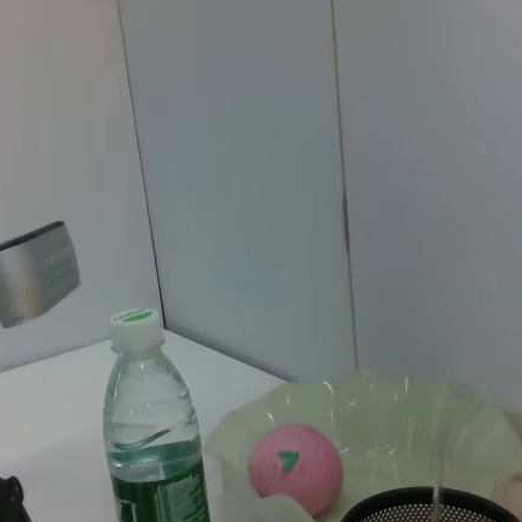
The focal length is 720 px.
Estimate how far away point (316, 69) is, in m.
0.608
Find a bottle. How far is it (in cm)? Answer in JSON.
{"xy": [156, 480], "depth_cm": 43.4}
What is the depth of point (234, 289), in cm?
81.2
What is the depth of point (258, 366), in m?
0.809
